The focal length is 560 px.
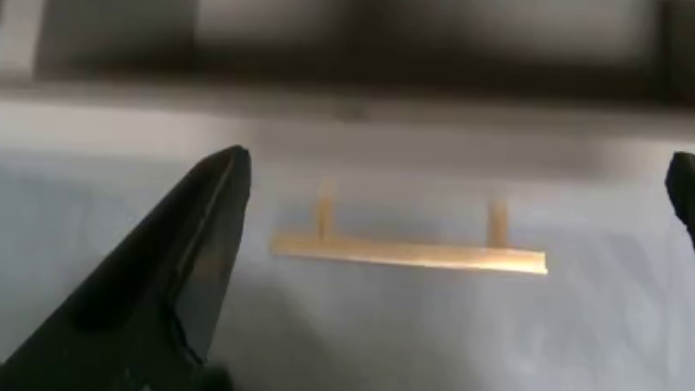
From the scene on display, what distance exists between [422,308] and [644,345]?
264mm

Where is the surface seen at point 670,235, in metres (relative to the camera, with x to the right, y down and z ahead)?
(0.380, 0.048, 0.614)

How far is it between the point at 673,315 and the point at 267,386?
49.6 cm

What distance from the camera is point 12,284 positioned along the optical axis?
79.6 cm

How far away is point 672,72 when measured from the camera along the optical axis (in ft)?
1.197

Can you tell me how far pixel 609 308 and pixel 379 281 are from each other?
275mm

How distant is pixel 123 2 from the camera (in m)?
0.342

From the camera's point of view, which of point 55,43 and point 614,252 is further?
point 614,252

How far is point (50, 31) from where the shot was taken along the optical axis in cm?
29.5

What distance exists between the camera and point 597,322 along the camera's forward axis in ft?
2.056

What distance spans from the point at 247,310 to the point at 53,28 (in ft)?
1.592

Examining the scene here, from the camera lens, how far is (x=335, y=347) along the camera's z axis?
2.288ft

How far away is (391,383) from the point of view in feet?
2.231

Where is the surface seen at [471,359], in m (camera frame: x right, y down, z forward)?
(0.149, 0.196, 0.658)

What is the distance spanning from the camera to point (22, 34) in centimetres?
28.9

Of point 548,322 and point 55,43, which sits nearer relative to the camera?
point 55,43

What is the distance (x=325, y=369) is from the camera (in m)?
0.700

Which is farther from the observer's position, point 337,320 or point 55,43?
point 337,320

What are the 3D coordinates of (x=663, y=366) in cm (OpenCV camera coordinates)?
(36.5, 19.9, 60.7)

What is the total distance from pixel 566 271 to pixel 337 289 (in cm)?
27.9

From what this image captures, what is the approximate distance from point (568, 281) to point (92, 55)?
53.8cm
